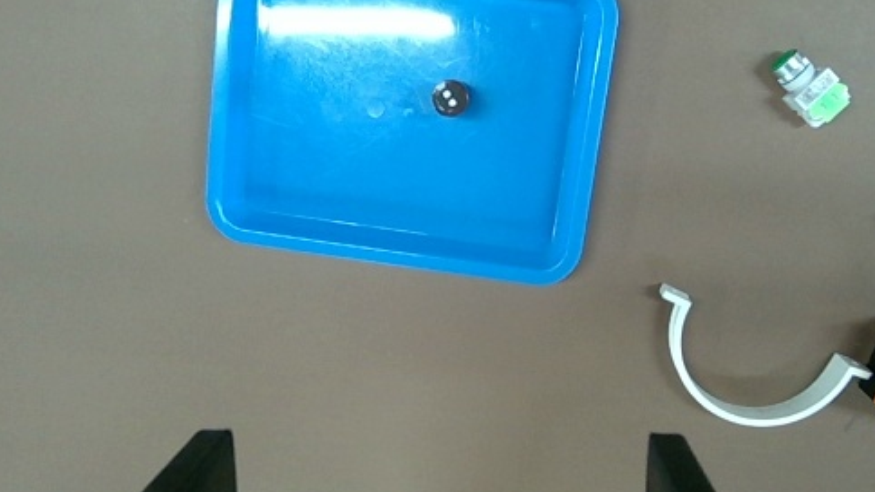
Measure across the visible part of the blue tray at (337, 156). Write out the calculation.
Actual size ≈ 33.5 cm
Edge pixels: (213, 82), (600, 133)
Size in pixels = √((600 − 213)² + (133 − 82)²) = 390 px
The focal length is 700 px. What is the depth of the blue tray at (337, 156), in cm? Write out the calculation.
Distance from the camera = focal length × actual size ÷ size in pixels = 700 × 33.5 ÷ 390 = 60.1 cm
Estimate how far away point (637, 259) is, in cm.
63.0
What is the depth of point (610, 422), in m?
0.658
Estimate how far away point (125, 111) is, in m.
0.634
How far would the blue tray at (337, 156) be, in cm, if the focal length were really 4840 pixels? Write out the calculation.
Distance from the camera = focal length × actual size ÷ size in pixels = 4840 × 33.5 ÷ 390 = 415.7 cm
